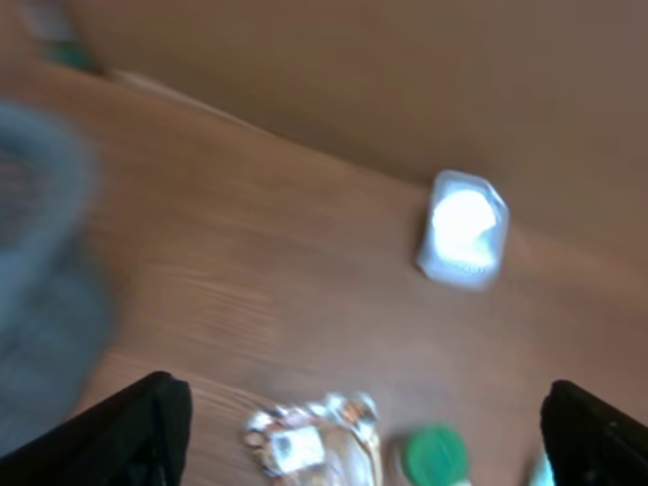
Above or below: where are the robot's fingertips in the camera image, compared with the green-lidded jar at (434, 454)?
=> above
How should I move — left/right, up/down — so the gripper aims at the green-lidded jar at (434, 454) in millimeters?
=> right by 74 millimetres, down by 316 millimetres
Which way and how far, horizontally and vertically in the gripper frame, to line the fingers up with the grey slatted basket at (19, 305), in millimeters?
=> left by 203 millimetres, down by 74 millimetres
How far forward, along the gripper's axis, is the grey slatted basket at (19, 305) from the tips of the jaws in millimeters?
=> 144 millimetres
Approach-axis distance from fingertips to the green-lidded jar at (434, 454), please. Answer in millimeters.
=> 234 millimetres
